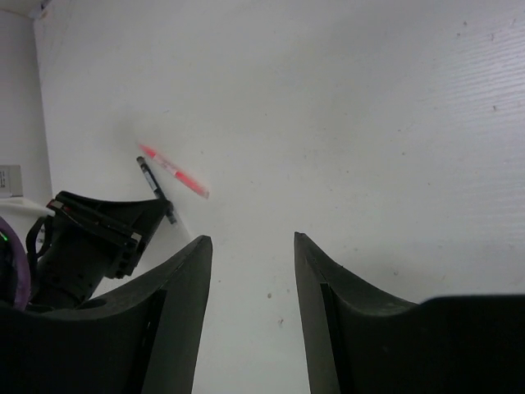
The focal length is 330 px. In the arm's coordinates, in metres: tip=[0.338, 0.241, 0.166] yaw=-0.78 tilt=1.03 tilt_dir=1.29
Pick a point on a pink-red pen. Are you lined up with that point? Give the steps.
Pink-red pen: at (157, 158)
Going straight down, the gripper lands at: (367, 219)
Error right in the picture ≈ -0.270 m
Error up in the picture ≈ 0.069 m
Picture right, in the arm's axes = (cos(yaw), sin(yaw)) = (cos(-0.78), sin(-0.78)) = (0.711, -0.703)
Picture up, in the arm's axes = (-sin(yaw), cos(yaw)) = (0.703, 0.711)
Move = error right * picture right + error up * picture up = -0.270 * (0.711, -0.703) + 0.069 * (0.703, 0.711) = (-0.143, 0.239) m
Goal = tip + move = (0.338, 0.241) + (-0.143, 0.239) = (0.195, 0.480) m
Length of the move = sqrt((-0.143)^2 + 0.239^2) = 0.279 m
Lined up (within 0.02 m)? 0.279 >= 0.02, so no
